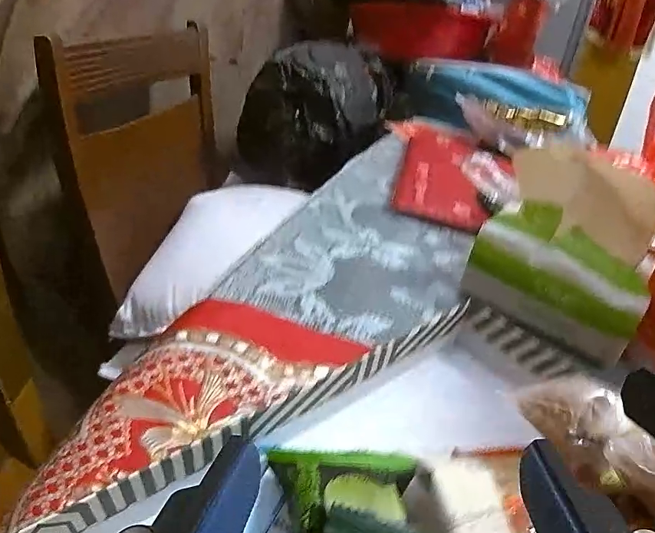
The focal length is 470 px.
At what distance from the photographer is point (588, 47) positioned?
2.246 meters

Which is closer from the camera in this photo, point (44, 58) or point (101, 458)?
point (101, 458)

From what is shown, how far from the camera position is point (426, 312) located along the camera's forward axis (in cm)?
37.3

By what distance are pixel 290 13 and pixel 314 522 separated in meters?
1.475

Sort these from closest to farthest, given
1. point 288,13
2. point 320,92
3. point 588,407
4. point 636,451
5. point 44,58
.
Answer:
point 636,451 → point 588,407 → point 44,58 → point 320,92 → point 288,13

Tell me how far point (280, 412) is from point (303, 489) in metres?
0.060

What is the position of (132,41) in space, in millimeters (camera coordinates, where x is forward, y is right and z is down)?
(622, -303, -348)

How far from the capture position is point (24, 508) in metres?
0.170

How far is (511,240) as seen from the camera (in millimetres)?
358

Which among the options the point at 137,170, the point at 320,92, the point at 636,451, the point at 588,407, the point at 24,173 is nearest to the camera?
the point at 636,451

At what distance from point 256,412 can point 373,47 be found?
1282mm

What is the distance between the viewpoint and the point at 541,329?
359mm

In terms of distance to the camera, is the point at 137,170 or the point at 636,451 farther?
the point at 137,170

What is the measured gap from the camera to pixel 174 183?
0.772 meters

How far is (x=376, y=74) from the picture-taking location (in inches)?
42.09

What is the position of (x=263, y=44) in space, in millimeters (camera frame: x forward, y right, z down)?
(1238, -195, -632)

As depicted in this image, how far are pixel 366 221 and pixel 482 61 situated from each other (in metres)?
0.993

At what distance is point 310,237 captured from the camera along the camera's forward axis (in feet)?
1.481

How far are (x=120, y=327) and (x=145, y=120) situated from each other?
1.040 feet

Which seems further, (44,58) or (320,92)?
(320,92)

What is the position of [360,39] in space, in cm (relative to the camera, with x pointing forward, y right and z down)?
(129.4, 8.0, -67.8)

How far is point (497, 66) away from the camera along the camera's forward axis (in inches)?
45.39

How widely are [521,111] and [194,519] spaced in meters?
0.966
